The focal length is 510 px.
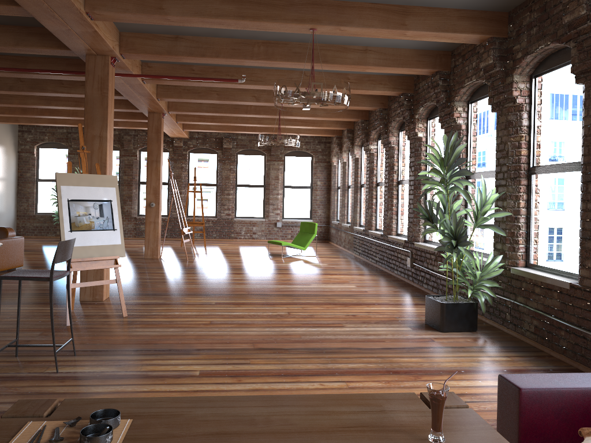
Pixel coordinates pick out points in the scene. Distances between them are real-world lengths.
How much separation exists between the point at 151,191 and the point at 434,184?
23.1 feet

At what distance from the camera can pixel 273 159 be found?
15855 mm

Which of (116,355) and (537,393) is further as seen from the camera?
(116,355)

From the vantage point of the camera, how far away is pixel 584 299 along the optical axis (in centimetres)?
421

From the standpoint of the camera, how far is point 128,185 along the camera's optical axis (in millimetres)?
15413

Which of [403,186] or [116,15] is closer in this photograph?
[116,15]

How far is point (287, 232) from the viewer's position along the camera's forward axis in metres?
15.9

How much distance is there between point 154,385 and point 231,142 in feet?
40.4

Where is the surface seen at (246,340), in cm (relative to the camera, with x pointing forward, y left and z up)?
(483, 46, -134)

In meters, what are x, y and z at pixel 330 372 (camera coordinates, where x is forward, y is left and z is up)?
(3.98, -0.27, -1.36)

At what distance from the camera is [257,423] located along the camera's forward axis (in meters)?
1.81

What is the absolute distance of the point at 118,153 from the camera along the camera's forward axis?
15.6 meters

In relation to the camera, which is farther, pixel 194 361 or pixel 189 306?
pixel 189 306

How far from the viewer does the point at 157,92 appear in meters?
9.33

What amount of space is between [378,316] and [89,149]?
4080mm

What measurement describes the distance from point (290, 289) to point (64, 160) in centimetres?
1067

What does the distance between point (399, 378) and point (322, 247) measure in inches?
406

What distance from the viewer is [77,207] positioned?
5.51 meters

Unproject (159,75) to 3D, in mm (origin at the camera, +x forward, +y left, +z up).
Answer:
(7285, 1937, 1748)

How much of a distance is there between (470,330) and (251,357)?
7.96ft

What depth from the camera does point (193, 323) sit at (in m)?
5.39

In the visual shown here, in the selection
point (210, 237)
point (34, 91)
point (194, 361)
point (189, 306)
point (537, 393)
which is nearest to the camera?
point (537, 393)

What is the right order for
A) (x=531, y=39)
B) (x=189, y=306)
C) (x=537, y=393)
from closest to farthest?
(x=537, y=393), (x=531, y=39), (x=189, y=306)
